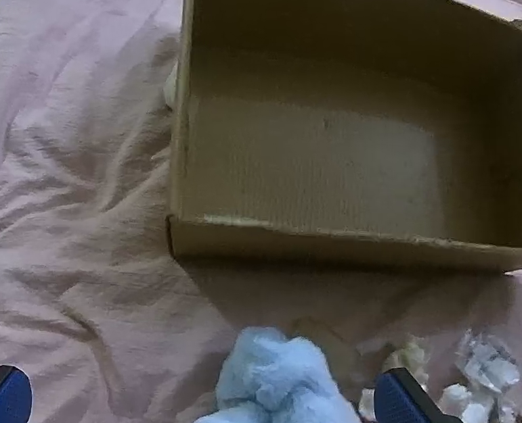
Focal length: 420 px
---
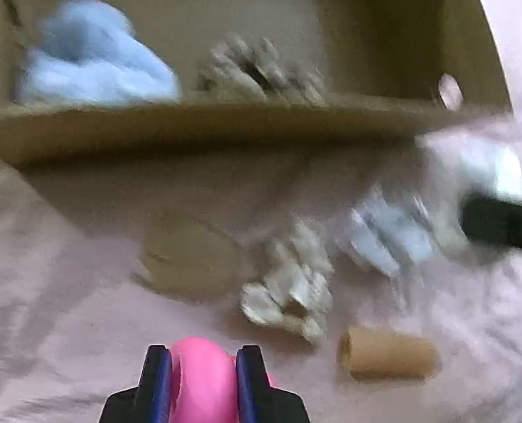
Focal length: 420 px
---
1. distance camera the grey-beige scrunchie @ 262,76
approximately 254 millimeters
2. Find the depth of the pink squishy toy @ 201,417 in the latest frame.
approximately 102 millimeters
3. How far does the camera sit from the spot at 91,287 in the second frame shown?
approximately 183 millimeters
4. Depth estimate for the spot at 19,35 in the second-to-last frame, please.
approximately 338 millimeters
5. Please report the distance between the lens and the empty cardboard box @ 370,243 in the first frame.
approximately 202 millimeters
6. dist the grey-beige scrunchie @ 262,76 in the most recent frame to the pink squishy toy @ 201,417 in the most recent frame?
approximately 207 millimeters
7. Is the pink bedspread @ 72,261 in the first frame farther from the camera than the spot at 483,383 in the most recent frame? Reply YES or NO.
YES
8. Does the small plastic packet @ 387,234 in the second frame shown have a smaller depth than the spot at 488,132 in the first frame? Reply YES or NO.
YES
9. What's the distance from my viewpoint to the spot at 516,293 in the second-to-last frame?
approximately 284 millimeters
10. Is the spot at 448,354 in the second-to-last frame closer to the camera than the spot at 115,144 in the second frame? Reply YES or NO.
NO
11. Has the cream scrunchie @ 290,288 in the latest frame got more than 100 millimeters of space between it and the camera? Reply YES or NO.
YES
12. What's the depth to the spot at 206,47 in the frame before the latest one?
approximately 322 millimeters
